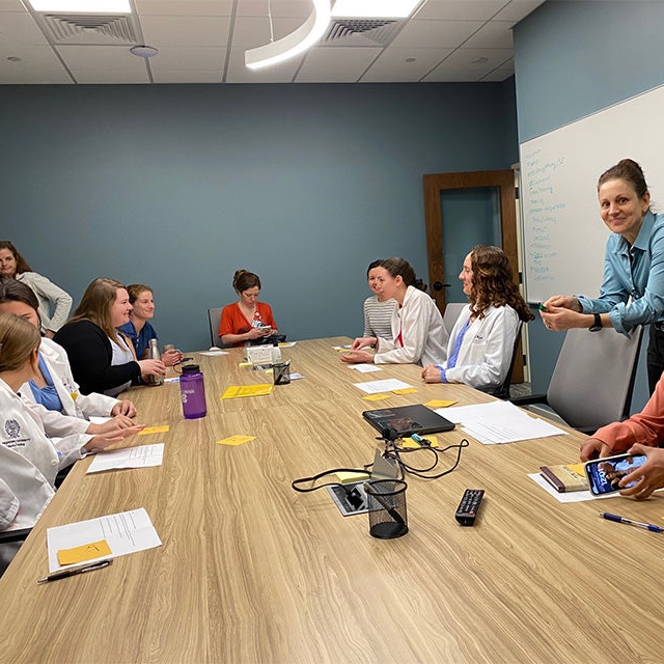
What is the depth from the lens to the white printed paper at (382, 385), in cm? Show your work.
Edges: (358, 389), (407, 383)
True size parallel to the image plane ~ 22.3 cm
Size in the image = sqrt((407 - 358)**2 + (389 - 383)**2) = 49 px
Focal length ~ 640 px
Depth = focal length * true size / size in the image = 640 * 22.3 / 49 = 291.3 cm
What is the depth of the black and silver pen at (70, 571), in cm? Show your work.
Edges: (39, 579), (112, 560)
True size parallel to the image plane ~ 14.8 cm
Size in the image = sqrt((112 - 39)**2 + (579 - 560)**2) = 75 px
Depth = focal length * true size / size in the image = 640 * 14.8 / 75 = 126.3 cm
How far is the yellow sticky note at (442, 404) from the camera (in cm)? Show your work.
Edges: (424, 403), (456, 403)
True size parallel to the image plane ~ 12.2 cm
Size in the image = 456 - 424 = 32 px
Depth = focal length * true size / size in the image = 640 * 12.2 / 32 = 244.0 cm
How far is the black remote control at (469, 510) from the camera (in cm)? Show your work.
Edges: (474, 489), (462, 526)
True size parallel to the image plane ~ 8.5 cm
Size in the image = sqrt((474 - 462)**2 + (526 - 489)**2) = 39 px
Depth = focal length * true size / size in the image = 640 * 8.5 / 39 = 139.5 cm
